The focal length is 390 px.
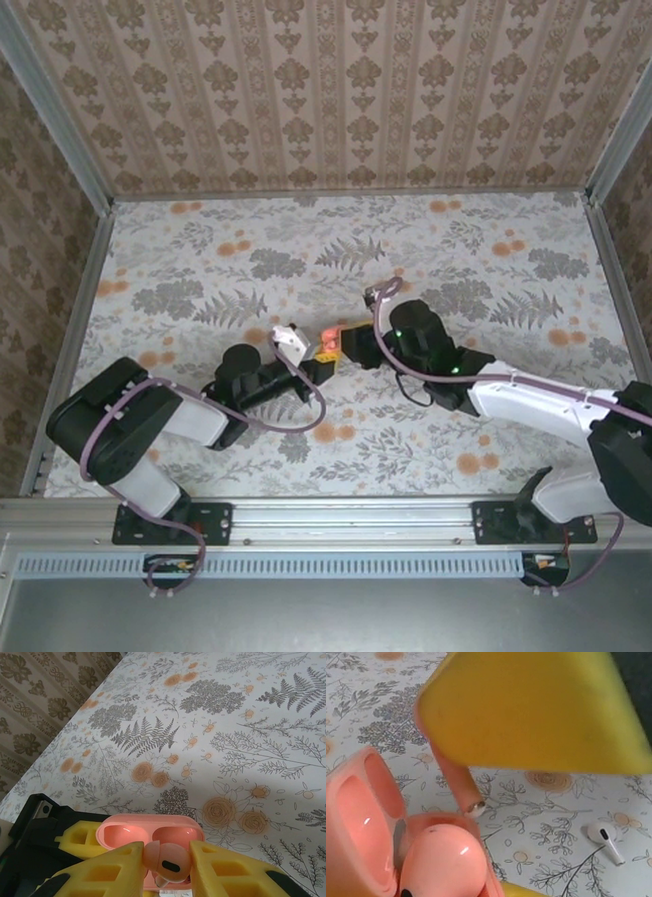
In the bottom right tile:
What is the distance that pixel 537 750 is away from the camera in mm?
65

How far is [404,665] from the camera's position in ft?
1.632

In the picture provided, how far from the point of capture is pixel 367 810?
0.072m

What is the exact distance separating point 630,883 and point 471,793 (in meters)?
0.208

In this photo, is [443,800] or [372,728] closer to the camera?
[443,800]

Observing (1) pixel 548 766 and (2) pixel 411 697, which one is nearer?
(1) pixel 548 766

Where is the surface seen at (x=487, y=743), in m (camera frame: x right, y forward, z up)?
(0.000, 0.069, 0.005)

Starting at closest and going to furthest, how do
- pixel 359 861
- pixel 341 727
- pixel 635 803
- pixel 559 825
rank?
pixel 359 861 → pixel 559 825 → pixel 635 803 → pixel 341 727

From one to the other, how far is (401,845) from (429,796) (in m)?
0.224

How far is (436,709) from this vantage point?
0.071 m

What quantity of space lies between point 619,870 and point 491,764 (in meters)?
0.225

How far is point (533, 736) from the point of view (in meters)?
0.064

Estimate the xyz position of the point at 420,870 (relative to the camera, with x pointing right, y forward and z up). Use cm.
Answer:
(-1.1, 6.4, -1.6)

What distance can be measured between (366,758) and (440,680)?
0.096 feet

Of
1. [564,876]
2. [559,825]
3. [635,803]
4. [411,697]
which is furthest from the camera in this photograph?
[411,697]

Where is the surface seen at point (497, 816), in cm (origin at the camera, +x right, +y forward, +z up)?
(0.6, 29.4, -3.1)

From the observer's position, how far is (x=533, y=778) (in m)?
0.338

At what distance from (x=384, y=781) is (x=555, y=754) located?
0.146 feet

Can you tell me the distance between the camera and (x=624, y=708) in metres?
0.058

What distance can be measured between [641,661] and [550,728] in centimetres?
1.5

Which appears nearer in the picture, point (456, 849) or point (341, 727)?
point (456, 849)

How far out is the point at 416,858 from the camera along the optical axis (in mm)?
66

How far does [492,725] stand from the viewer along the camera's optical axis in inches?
2.63
